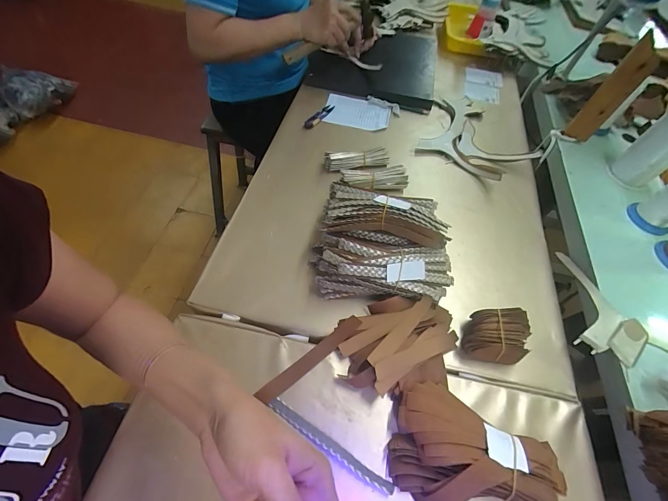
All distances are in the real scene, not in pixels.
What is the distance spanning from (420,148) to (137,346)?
0.566 meters

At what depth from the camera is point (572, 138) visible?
2.061ft

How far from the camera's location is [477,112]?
68.9 cm

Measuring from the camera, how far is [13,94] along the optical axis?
142.2 cm

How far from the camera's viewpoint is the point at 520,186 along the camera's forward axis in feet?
1.885

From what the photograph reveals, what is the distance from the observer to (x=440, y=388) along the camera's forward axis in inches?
14.69

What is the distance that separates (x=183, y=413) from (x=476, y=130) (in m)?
0.689

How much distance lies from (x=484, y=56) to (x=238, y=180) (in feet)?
3.206

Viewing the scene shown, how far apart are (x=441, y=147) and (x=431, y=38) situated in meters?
0.387

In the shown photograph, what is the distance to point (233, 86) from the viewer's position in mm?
772

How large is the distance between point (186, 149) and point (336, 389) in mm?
1447

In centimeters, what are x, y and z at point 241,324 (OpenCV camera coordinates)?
(-12.2, 9.7, 42.0)

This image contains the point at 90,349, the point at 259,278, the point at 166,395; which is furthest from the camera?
the point at 259,278

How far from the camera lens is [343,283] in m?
0.437

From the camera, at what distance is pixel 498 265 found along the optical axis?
507 millimetres

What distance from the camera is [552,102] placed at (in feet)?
2.346

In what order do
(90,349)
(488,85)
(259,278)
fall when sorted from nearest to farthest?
(90,349) < (259,278) < (488,85)

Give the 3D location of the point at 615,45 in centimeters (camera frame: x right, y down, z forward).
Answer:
(74.0, -54.0, 83.9)

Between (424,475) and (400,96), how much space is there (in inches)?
25.87

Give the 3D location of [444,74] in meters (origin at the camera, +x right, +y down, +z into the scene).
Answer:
(0.268, -0.426, 0.772)

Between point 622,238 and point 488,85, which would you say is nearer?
point 622,238

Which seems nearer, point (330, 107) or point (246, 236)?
point (246, 236)
